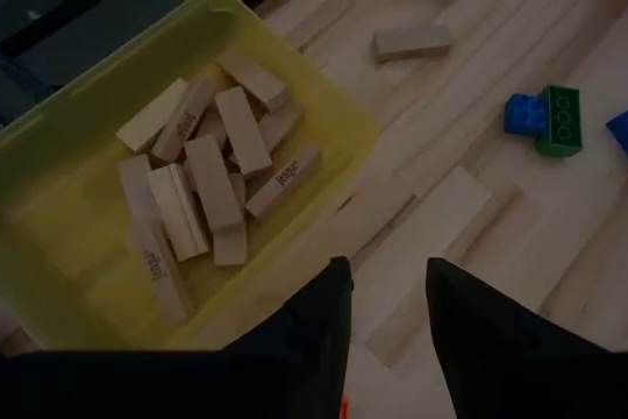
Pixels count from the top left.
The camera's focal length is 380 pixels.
**Question:** Quick one: is the gripper right or left of the plain tan wooden block @ column 290, row 176 in the frame?
**Answer:** right

**Question:** The small blue brick @ column 525, row 118 right or left of gripper?
**Answer:** right

**Question:** Given the plain tan wooden block @ column 290, row 176, is the yellow tray @ column 68, row 275 left or right of it in the image?
**Answer:** left

**Question:** Would the fingertips stop short of the plain tan wooden block @ column 290, row 176 with the gripper advancing 5 inches?
**Answer:** yes

**Question:** Quick check: if the gripper pushes 20 inches straight ahead, do the fingertips stop short of the small blue brick @ column 525, row 118?
**Answer:** no

**Question:** What vertical direction in the picture is the yellow tray @ column 68, row 275 from the plain tan wooden block @ column 290, row 176, up or down?
**Answer:** down

